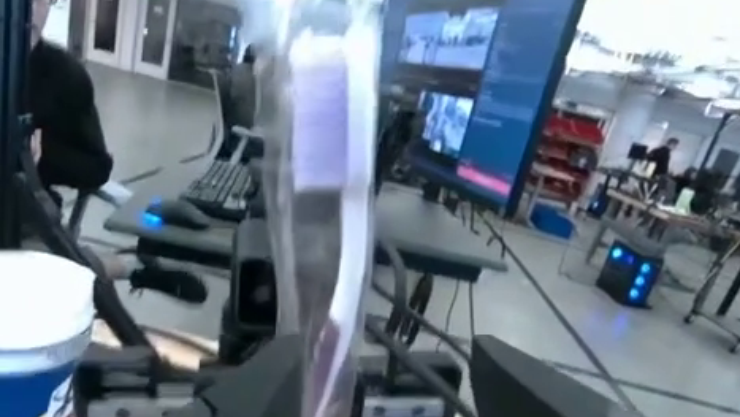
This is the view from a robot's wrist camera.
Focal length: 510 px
In this image, the white cap sits on the gripper's left.
The fingertips would draw level with the white cap after a forward move of 237 millimeters.
